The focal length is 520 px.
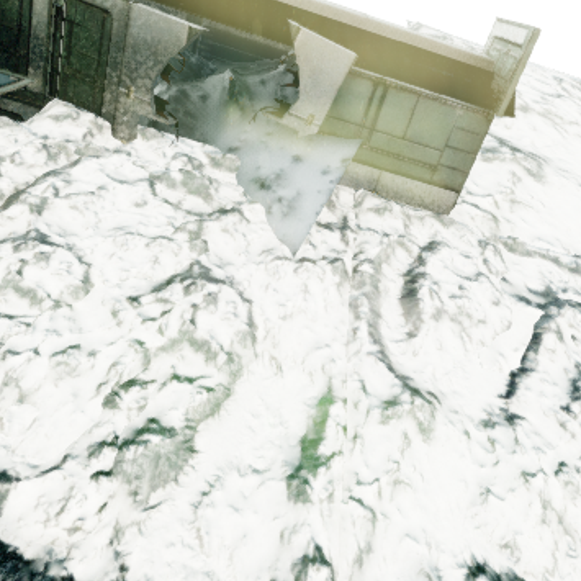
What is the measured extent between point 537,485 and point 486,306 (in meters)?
3.27

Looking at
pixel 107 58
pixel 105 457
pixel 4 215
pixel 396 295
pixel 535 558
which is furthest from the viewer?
pixel 107 58

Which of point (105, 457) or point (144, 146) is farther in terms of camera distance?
point (144, 146)

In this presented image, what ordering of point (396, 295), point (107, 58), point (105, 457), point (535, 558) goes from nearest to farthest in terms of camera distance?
point (105, 457) → point (535, 558) → point (396, 295) → point (107, 58)

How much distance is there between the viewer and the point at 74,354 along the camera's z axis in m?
6.64

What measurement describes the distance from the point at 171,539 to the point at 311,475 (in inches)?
61.5

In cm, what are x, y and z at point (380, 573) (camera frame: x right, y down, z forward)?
(97, 288, 587)

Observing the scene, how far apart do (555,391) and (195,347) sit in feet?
18.1

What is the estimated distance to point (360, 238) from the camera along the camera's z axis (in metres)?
9.96

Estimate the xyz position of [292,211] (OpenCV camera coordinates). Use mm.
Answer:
(53, -1486, 9545)

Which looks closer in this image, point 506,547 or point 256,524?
point 256,524

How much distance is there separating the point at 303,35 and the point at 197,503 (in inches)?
311

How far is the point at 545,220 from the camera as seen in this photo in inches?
488

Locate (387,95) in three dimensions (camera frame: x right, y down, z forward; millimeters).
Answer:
(1981, -4002, 10121)

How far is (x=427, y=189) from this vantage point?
11.1 metres

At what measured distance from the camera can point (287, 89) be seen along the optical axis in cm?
1125

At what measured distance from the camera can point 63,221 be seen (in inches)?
324

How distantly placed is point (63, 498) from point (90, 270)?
3085mm

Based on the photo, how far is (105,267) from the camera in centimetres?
775

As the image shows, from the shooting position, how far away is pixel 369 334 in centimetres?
811

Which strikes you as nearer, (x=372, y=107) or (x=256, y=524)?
(x=256, y=524)

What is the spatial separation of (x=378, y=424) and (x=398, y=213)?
5.10 m

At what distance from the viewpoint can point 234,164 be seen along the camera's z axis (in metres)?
10.6
